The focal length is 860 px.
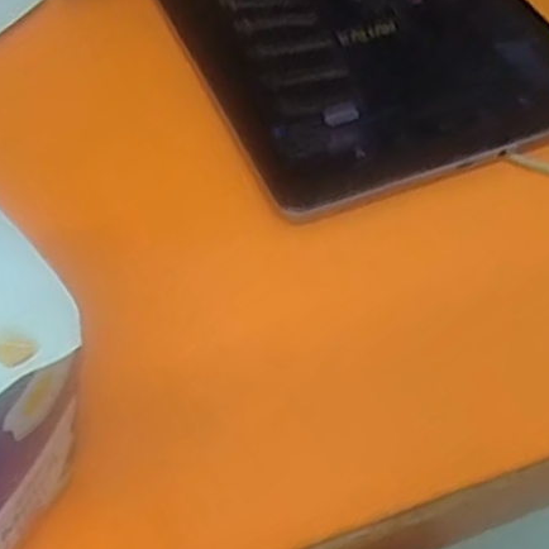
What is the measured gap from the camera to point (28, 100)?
38.5 centimetres

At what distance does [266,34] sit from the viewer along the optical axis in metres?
0.401

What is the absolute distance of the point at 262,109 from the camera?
1.227ft

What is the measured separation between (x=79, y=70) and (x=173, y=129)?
63 millimetres

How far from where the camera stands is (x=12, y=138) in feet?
1.215

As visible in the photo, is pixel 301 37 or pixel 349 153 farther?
pixel 301 37

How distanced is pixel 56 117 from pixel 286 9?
12.2cm

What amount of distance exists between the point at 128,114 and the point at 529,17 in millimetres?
197

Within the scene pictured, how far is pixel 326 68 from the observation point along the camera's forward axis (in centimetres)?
39.0

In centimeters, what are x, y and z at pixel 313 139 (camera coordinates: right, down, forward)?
(1.6, -5.7, 36.6)

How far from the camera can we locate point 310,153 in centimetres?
36.1

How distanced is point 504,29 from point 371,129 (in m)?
0.092

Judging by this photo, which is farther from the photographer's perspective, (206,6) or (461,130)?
(206,6)

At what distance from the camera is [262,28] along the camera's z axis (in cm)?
40.3

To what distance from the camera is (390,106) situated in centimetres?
37.9

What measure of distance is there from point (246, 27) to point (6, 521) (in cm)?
26.0

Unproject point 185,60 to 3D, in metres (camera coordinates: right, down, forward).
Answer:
(-0.041, -0.099, 0.394)

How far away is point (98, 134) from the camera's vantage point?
1.224ft

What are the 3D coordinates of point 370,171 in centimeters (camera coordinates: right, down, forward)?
(3.9, -4.3, 35.8)
